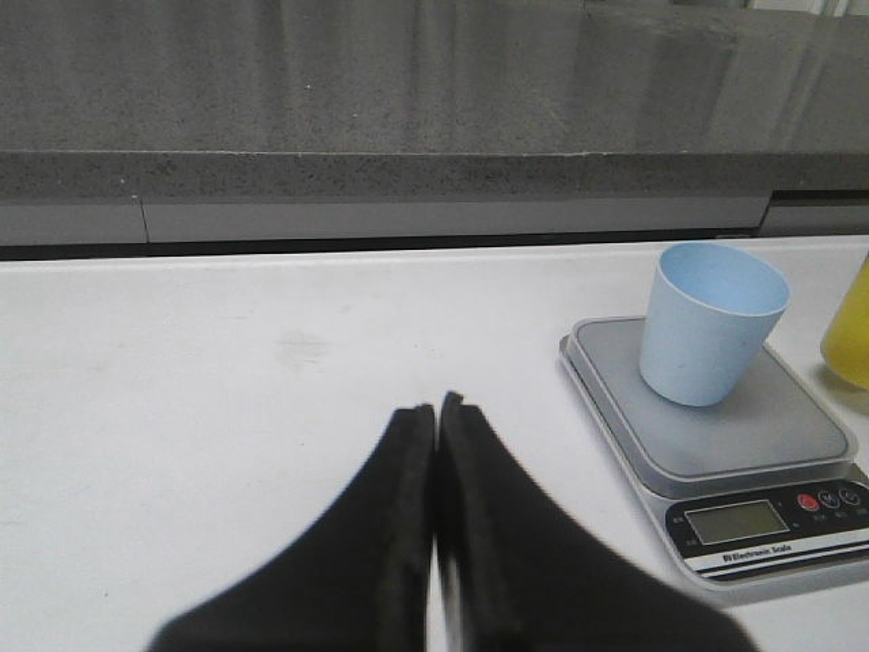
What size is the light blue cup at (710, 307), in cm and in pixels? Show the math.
Physical size: about 10.0 cm
Opposite edges: (665, 397), (739, 250)
Apparent size = sqrt((739 - 665)^2 + (397 - 250)^2) = 165 px
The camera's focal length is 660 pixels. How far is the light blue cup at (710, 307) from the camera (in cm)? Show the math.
Distance = focal length * physical size / apparent size = 660 * 10.0 / 165 = 40.0 cm
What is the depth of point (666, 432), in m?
0.40
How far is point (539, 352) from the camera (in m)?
0.51
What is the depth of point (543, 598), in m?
0.06
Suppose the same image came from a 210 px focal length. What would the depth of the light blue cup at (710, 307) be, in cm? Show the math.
Distance = focal length * physical size / apparent size = 210 * 10.0 / 165 = 12.7 cm
